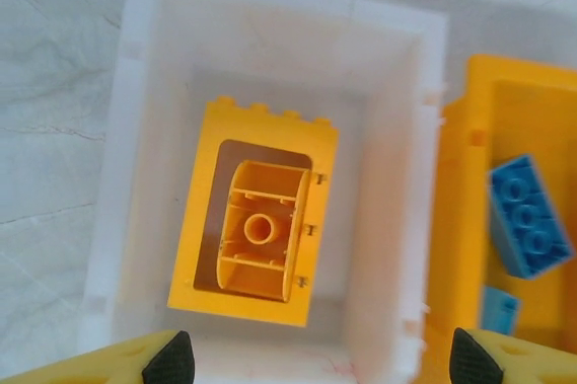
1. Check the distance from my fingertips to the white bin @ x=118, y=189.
9.1 cm.
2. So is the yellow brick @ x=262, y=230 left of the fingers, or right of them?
Left.
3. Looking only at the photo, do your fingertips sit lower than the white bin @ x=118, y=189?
Yes.
